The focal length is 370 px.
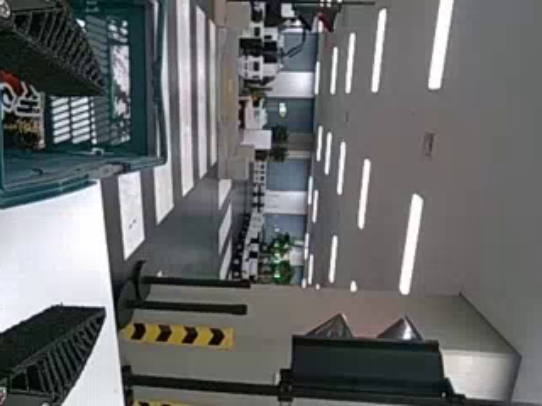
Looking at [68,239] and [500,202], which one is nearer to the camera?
[68,239]

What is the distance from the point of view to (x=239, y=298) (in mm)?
3074

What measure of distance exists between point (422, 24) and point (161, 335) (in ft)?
14.345

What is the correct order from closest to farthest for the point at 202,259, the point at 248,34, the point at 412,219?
the point at 412,219
the point at 202,259
the point at 248,34

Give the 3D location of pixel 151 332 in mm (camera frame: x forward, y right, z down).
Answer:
(2561, -855, 927)

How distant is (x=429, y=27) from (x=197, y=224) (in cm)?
368.1

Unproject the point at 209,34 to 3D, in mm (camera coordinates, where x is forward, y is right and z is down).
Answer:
(5359, -924, -2502)

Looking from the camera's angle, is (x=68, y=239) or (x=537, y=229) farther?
(x=537, y=229)

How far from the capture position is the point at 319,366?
1.812 meters

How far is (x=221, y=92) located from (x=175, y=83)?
3.112 metres

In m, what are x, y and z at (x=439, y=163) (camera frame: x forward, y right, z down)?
(3.799, 1.672, -0.399)

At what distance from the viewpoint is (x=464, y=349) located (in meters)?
2.538

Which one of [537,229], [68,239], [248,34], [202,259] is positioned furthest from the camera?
[248,34]

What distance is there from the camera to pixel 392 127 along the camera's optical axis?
5323mm

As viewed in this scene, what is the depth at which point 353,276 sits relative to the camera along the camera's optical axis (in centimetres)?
725.9

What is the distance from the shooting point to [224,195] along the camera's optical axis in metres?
7.742

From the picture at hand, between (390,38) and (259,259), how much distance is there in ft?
21.622

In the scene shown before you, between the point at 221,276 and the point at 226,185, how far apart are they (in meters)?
1.941

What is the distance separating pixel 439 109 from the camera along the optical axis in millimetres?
3854

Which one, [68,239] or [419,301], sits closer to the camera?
[68,239]

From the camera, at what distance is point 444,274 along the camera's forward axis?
3.590 m

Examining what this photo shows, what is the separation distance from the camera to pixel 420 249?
4161 mm

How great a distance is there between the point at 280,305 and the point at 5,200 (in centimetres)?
295.1
